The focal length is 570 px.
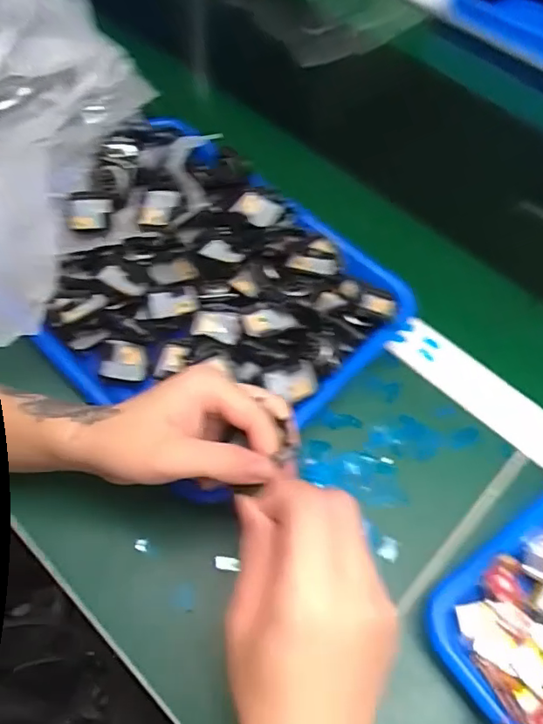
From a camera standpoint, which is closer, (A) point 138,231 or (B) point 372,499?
(B) point 372,499

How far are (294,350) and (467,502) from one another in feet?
0.565

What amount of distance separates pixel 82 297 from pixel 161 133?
7.24 inches

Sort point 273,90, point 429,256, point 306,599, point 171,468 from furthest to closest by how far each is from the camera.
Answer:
point 273,90, point 429,256, point 171,468, point 306,599

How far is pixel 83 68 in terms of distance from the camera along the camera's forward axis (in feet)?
1.692

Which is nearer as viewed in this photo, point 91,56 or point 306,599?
point 306,599

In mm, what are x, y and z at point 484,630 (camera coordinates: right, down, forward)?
(138, 173, 365)

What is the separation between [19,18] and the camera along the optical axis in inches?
19.59

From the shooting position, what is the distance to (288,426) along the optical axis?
0.342 meters

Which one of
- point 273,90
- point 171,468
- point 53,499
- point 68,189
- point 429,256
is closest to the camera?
point 171,468

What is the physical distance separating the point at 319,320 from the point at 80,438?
201 millimetres

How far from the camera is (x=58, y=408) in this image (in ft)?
1.143

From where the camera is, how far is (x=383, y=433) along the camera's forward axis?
44.1 cm

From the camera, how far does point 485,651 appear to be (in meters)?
0.359

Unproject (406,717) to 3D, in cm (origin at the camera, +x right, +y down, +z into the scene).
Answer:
(8.4, 22.3, 35.4)

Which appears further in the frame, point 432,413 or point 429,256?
point 429,256

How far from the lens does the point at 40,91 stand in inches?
19.81

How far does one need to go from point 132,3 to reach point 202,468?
111.3 cm

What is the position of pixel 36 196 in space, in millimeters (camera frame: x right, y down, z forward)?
(-203, -143, 488)

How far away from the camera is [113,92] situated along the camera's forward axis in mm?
539

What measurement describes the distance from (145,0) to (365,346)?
3.215ft

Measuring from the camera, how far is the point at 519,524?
392 mm

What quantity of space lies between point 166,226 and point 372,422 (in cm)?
24.1
